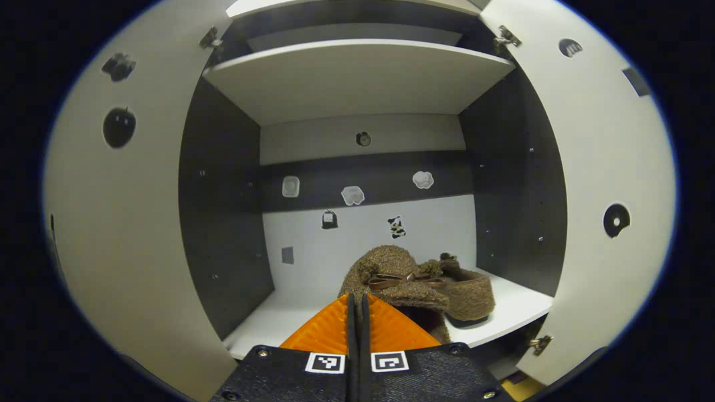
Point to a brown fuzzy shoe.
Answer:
(391, 273)

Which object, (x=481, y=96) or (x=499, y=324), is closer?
(x=499, y=324)

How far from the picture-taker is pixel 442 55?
0.217 meters

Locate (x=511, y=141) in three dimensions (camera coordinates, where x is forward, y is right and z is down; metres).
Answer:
(0.276, 0.257, -0.112)

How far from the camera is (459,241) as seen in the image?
43.5 cm

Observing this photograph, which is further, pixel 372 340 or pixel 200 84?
pixel 200 84

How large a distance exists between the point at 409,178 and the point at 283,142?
280 mm

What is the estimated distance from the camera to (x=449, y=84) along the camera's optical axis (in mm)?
300

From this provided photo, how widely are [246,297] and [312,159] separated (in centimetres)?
32.5

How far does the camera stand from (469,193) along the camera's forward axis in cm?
43.5

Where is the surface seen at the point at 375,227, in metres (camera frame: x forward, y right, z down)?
(0.428, 0.036, 0.062)

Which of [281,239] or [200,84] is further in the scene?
[281,239]

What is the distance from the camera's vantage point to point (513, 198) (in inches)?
11.67

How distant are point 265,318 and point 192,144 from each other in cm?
31.6

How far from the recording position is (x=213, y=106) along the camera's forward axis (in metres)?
0.228

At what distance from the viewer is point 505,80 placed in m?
0.235

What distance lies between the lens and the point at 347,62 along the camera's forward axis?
242mm

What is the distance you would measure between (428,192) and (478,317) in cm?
30.3
